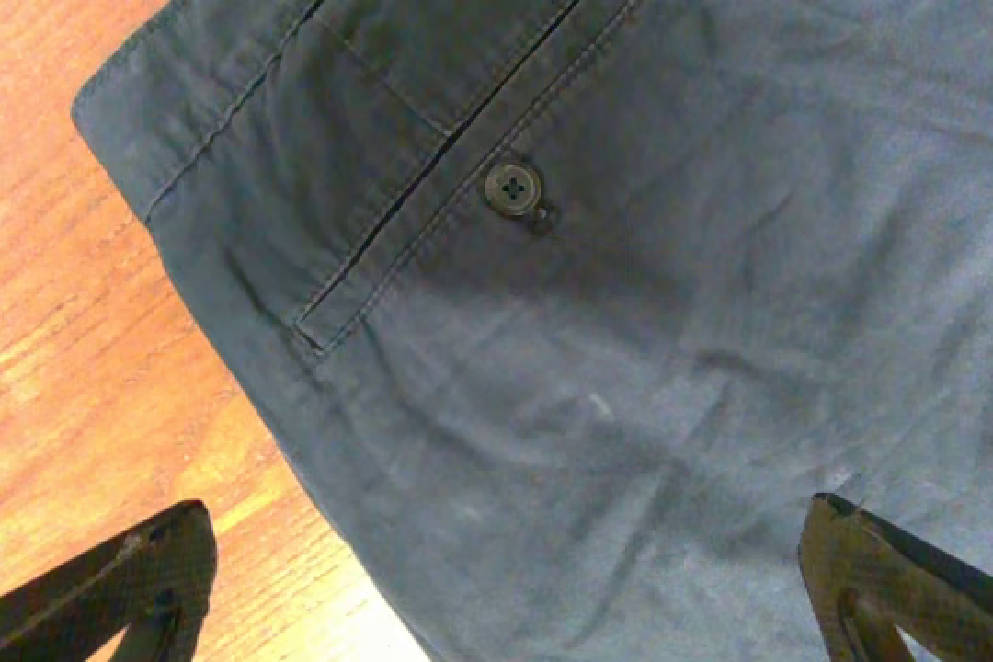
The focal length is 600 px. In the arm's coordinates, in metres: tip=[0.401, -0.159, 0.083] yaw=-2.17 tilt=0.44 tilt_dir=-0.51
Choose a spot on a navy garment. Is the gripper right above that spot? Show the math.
Navy garment: at (567, 396)
Where the gripper would land: (514, 456)
Error right in the image ~ 0.015 m
Error up in the image ~ 0.017 m
Image right, in the arm's axes = (cos(yaw), sin(yaw)) = (cos(-2.17), sin(-2.17)) = (-0.564, -0.826)
Image up, in the arm's axes = (-sin(yaw), cos(yaw)) = (0.826, -0.564)
Move = error right * image right + error up * image up = 0.015 * (-0.564, -0.826) + 0.017 * (0.826, -0.564) = (0.006, -0.022) m
Goal = tip + move = (0.401, -0.159) + (0.006, -0.022) = (0.407, -0.181) m
Length of the move = sqrt(0.006**2 + (-0.022)**2) = 0.023 m
Lined up (within 0.02 m)? 0.023 >= 0.02, so no
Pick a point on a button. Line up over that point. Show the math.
Button: at (513, 192)
Where the gripper would land: (514, 456)
Error right in the image ~ -0.001 m
Error up in the image ~ 0.073 m
Image right, in the arm's axes = (cos(yaw), sin(yaw)) = (cos(-2.17), sin(-2.17)) = (-0.564, -0.826)
Image up, in the arm's axes = (-sin(yaw), cos(yaw)) = (0.826, -0.564)
Move = error right * image right + error up * image up = -0.001 * (-0.564, -0.826) + 0.073 * (0.826, -0.564) = (0.061, -0.040) m
Goal = tip + move = (0.401, -0.159) + (0.061, -0.040) = (0.462, -0.199) m
Length of the move = sqrt(0.061**2 + (-0.040)**2) = 0.073 m
Lined up before the move (within 0.02 m)? 0.073 >= 0.02, so no
